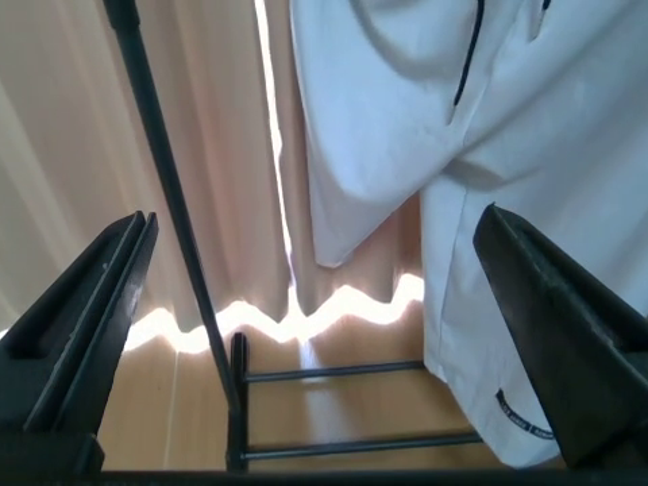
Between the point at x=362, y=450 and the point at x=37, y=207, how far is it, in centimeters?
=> Around 76.7 centimeters.
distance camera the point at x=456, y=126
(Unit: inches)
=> It's 17.5 inches away.
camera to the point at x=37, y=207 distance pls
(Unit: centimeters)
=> Estimated at 77.8 centimeters.
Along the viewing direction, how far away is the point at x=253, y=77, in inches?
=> It's 26.5 inches away.
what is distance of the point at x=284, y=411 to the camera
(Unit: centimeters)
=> I'd say 89.7 centimeters.
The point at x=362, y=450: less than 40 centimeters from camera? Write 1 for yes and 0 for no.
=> 0
